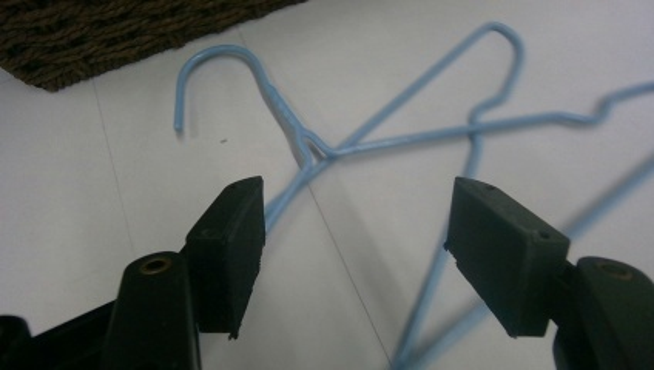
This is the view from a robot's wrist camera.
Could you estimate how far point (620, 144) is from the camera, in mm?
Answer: 179
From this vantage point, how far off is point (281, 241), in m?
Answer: 0.164
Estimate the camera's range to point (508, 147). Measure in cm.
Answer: 17.9
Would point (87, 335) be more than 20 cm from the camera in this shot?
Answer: No
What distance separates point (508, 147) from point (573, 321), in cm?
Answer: 13.6
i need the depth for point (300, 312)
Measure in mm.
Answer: 153
